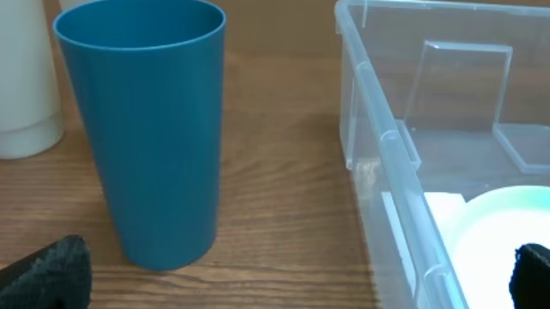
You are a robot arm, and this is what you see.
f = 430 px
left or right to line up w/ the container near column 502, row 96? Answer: Right.
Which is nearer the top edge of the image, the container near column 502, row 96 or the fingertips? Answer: The container near column 502, row 96.
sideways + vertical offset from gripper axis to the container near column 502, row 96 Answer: Right by 21.1 cm, down by 12.0 cm.
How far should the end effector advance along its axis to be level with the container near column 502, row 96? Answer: 34.6 cm.
